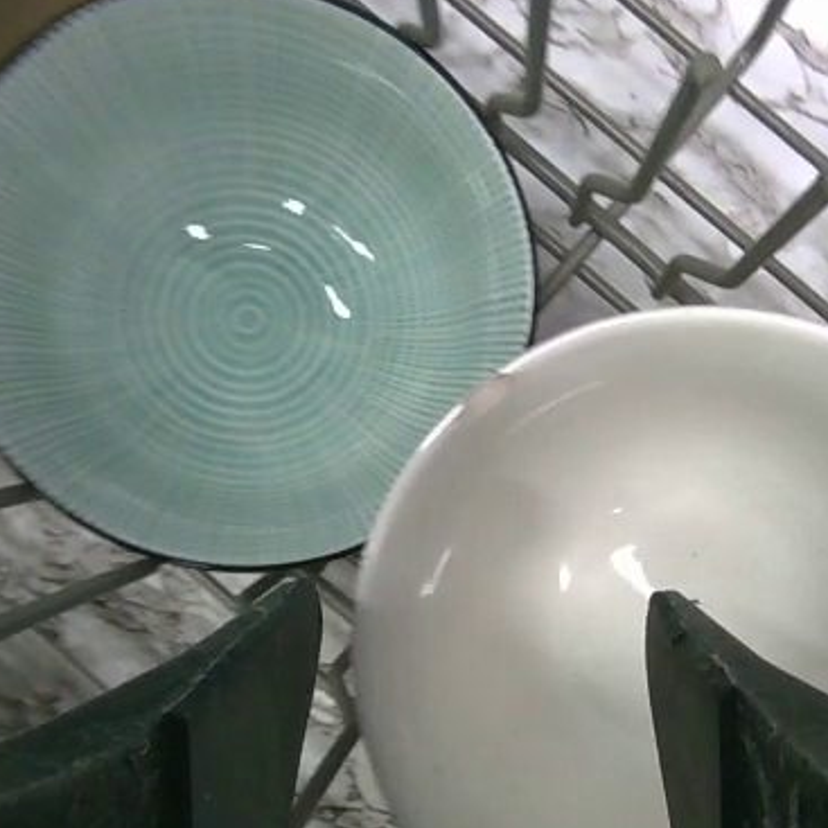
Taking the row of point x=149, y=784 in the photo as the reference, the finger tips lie above it.
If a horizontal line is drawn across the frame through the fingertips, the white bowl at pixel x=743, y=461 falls above it.
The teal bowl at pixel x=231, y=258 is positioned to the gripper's left.
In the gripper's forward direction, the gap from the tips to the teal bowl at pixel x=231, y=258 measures 0.091 metres.
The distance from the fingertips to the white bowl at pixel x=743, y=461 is 0.062 metres.
